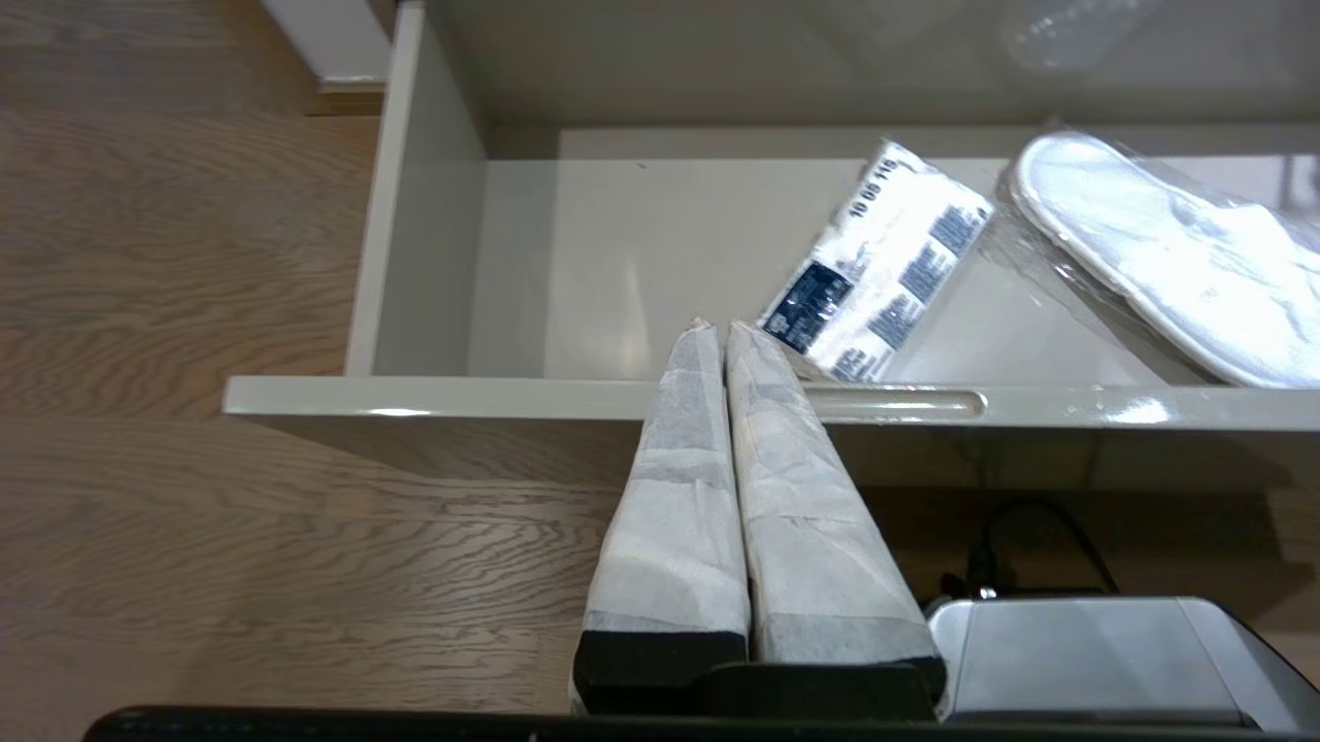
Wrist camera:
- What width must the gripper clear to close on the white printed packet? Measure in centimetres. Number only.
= 9.2
